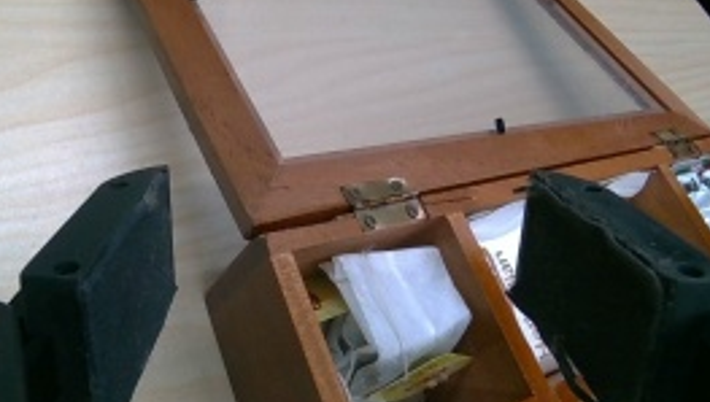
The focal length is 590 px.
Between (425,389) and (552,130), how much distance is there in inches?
4.46

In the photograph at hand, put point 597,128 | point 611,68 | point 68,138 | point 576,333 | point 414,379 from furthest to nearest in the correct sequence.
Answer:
point 611,68
point 597,128
point 68,138
point 414,379
point 576,333

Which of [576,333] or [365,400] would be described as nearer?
[576,333]

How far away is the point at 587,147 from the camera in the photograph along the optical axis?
0.243m

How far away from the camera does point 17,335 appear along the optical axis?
0.061 metres

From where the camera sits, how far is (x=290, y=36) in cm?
25.8

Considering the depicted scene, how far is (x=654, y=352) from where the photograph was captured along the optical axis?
7.3 centimetres

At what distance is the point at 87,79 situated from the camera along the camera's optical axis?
20.0cm

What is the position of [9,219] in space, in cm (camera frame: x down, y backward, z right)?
(0.6, -16.6, -10.3)

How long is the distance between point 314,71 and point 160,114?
0.246 feet

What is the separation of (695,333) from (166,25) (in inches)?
6.64

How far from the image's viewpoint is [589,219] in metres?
0.086

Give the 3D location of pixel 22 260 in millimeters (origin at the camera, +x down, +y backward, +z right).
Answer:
(17, -163, -97)

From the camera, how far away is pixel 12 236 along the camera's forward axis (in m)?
0.164

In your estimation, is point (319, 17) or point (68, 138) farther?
point (319, 17)

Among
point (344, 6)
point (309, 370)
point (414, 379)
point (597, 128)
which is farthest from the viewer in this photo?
point (344, 6)

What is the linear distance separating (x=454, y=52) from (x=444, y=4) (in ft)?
0.119

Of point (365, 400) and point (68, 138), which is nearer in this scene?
point (365, 400)

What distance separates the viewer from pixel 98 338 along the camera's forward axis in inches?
2.68

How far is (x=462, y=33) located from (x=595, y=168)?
0.122 m

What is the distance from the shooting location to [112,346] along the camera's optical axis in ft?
0.238

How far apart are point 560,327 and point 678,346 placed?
0.067ft

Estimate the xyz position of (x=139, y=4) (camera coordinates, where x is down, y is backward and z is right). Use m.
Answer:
(-0.067, -0.191, -0.074)
